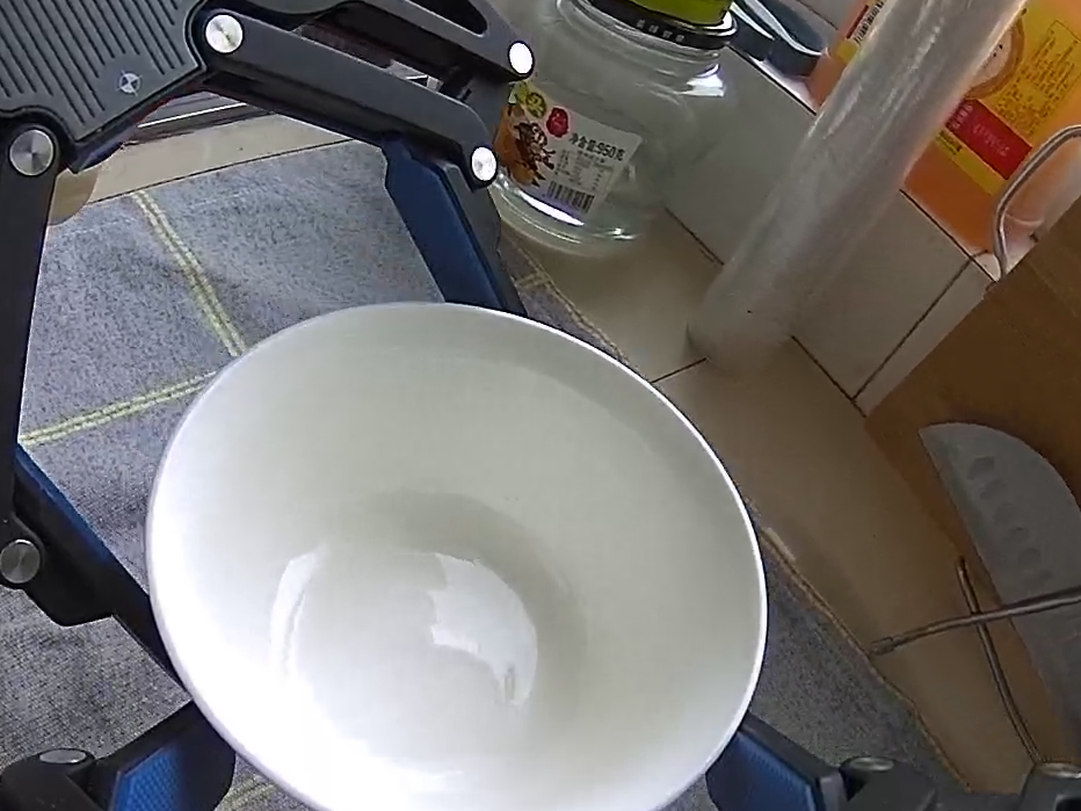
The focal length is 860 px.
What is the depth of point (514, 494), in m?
0.172
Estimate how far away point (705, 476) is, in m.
0.152
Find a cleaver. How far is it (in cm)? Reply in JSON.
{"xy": [1025, 525], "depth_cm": 27.8}
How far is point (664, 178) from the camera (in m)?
0.384
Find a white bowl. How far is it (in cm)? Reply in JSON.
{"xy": [458, 583], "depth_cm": 16.9}
